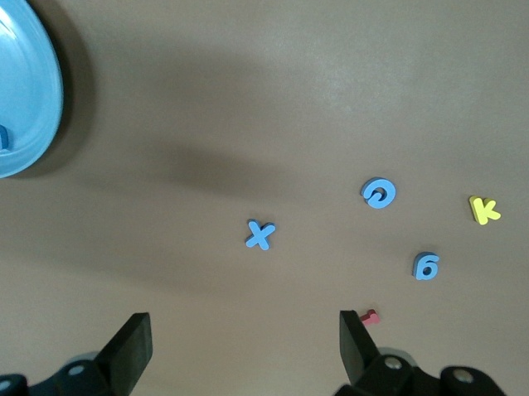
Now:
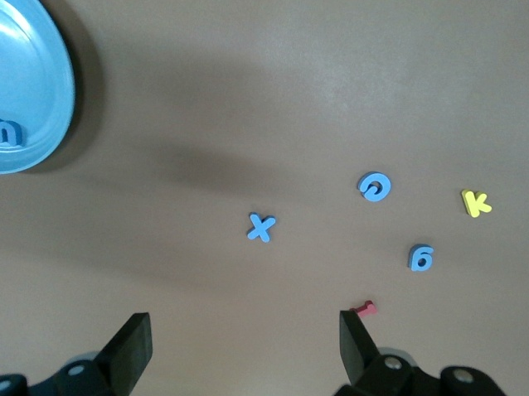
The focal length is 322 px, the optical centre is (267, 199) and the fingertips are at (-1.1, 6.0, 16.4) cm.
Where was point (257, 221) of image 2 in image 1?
[256, 228]
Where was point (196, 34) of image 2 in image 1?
[191, 32]
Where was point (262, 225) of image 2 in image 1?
[261, 232]
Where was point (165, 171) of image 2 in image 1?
[161, 175]
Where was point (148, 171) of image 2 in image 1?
[142, 176]
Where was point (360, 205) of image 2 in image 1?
[363, 212]
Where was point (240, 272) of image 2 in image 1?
[239, 280]
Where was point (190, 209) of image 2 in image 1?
[186, 215]
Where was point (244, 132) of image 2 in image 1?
[242, 135]
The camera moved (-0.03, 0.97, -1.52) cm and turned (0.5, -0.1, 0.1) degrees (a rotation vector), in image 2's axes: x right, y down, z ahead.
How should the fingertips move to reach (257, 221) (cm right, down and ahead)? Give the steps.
Same point in image 1: (256, 228)
Lens distortion: small
With the camera's turn undone = (256, 228) rotated by (-0.5, 0.1, -0.1) degrees = (257, 231)
Parallax in y = 231 − 221 = 10 px
Pixels from centre = 231 − 199 = 32 px
Depth = (focal length × move down − pixels from centre × move ahead) / parallax = (322 × 0.97 − 32 × (-1.52)) / 10 = (312.34 − (-48.64)) / 10 = 360.98 / 10 = 36.1 cm
Right of the camera = (x − centre x) × depth / focal length = (257 − 267) × 36.1 / 322 = -1.1 cm
Down from the camera = (y − centre y) × depth / focal length = (221 − 199) × 36.1 / 322 = 2.5 cm
From the fingertips = (right, down, depth) − fingertips = (-1.1, 2.5, 36.1) − (-1.1, 6.0, 16.4) = (0.0, -3.5, 19.7) cm
Would the fingertips close on that exact spot? no
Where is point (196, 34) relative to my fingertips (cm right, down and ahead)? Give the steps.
Same point in image 1: (191, 32)
Lens distortion: small
With the camera's turn undone = (191, 32) rotated by (-0.5, 0.1, -0.1) degrees = (192, 36)
Parallax in x = 192 − 196 = -4 px, too small to triangulate
Depth ≈ 30.1 cm
Right of the camera ≈ -6.7 cm
Down from the camera ≈ -15.6 cm
From the fingertips = (right, down, depth) − fingertips = (-6.7, -15.6, 30.1) − (-1.1, 6.0, 16.4) = (-5.6, -21.6, 13.7) cm
Would the fingertips close on that exact spot? no
